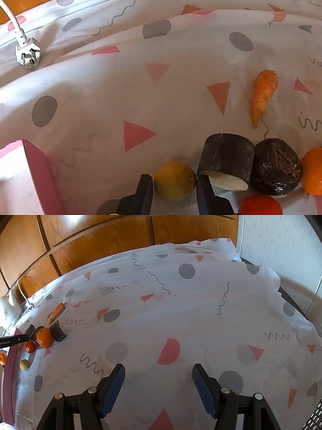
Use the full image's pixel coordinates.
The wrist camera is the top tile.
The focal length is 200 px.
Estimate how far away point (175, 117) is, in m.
0.158
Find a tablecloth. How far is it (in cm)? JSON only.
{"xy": [110, 103], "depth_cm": 16.0}
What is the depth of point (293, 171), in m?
0.121
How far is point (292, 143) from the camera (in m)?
0.155
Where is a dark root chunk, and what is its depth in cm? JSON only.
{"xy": [227, 162], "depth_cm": 11.1}
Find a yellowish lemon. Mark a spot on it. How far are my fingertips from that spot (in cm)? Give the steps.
Where the fingertips would meet: at (173, 180), depth: about 13.1 cm
Yellowish lemon: at (175, 179), depth: about 12.1 cm
Ahead = object depth - fingertip depth = 12.1 - 13.1 = -1.0 cm
Right of the fingertips: about 0.1 cm
Down from the fingertips: about -0.3 cm
Distance = sqrt(ahead^2 + right^2 + down^2) = sqrt((-1.0)^2 + 0.1^2 + (-0.3)^2) = 1.0 cm
